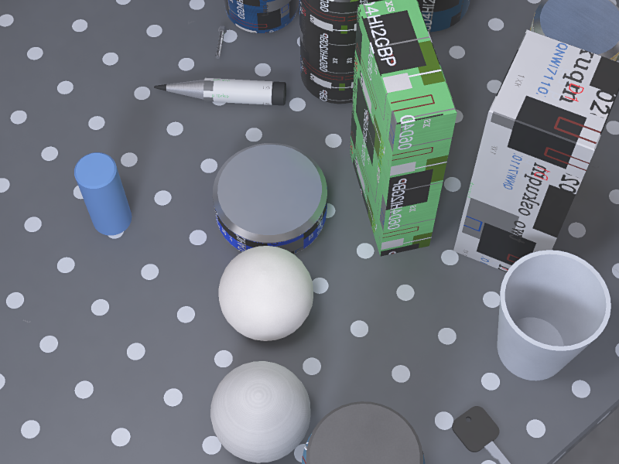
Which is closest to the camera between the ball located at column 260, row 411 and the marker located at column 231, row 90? The ball.
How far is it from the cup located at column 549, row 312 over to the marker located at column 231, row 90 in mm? 301mm.
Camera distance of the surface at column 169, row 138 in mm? 862mm.
